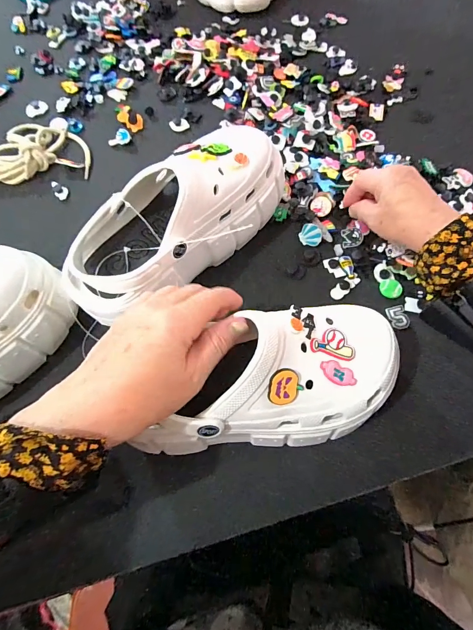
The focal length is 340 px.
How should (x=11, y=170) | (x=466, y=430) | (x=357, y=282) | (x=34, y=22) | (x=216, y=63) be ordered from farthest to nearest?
(x=466, y=430) → (x=34, y=22) → (x=216, y=63) → (x=11, y=170) → (x=357, y=282)

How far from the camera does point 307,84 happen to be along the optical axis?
49.4cm

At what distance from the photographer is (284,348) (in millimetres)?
242

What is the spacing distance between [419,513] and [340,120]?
0.874m

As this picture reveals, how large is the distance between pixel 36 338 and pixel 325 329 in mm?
264

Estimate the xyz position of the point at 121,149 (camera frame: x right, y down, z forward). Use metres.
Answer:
(-0.150, -0.223, 0.469)

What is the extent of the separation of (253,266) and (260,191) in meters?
0.082

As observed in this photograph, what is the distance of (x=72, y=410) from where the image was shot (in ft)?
0.664

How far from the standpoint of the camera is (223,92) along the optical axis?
1.583 ft

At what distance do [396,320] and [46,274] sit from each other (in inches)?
13.67

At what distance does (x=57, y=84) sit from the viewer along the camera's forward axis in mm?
530

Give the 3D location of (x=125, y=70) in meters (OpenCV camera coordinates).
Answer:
(-0.164, -0.369, 0.525)

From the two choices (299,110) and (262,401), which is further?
(299,110)

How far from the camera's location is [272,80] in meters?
0.494

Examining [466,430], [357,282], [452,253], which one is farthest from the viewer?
[466,430]

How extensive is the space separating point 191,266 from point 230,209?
68mm

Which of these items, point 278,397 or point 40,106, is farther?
point 40,106

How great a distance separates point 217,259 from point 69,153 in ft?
0.882

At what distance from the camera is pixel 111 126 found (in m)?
0.488

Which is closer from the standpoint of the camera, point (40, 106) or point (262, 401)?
point (262, 401)

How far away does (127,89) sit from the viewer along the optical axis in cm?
51.2

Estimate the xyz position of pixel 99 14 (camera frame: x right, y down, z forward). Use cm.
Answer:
(-22.1, -49.4, 57.4)

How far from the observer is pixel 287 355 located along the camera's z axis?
0.805 ft
